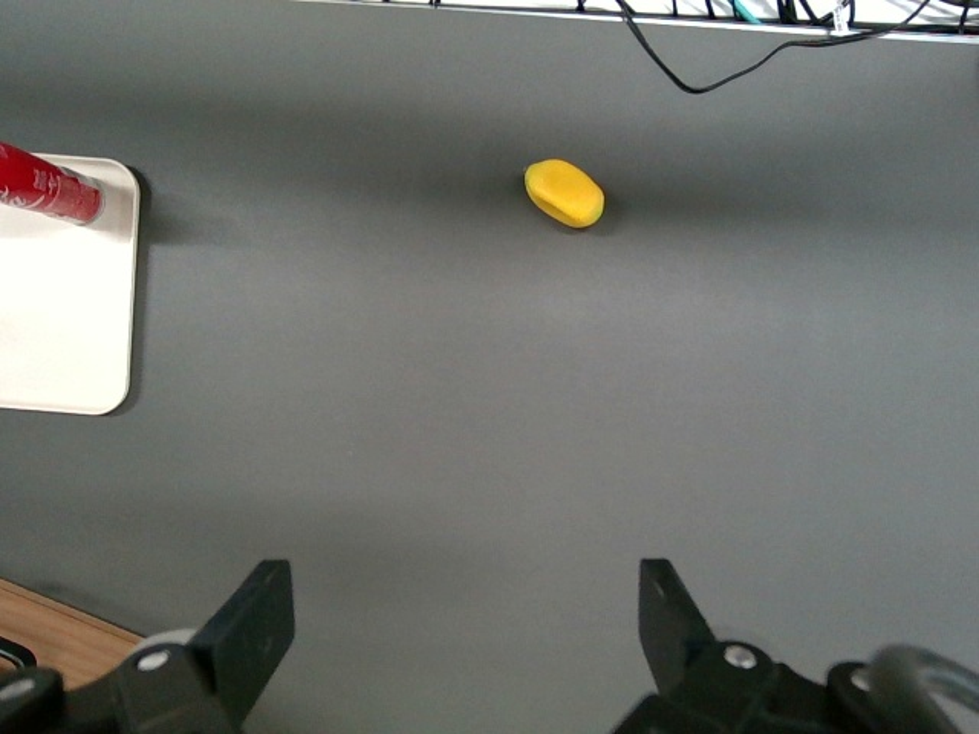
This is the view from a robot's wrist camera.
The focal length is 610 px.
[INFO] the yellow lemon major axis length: 75mm
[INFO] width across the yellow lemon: 51mm
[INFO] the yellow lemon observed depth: 559mm
